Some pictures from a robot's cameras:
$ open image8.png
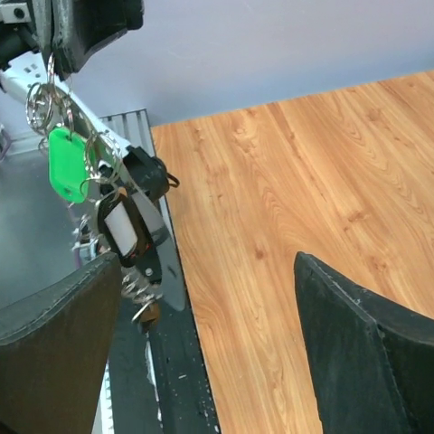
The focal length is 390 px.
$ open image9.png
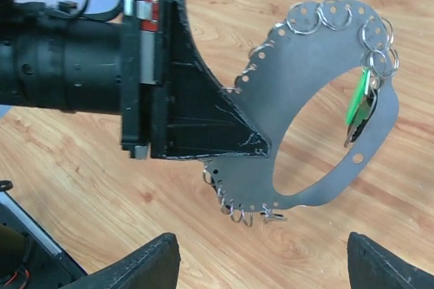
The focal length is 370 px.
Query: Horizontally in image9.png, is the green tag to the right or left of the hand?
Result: Right.
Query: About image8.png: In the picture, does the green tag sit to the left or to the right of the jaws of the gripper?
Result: Left.
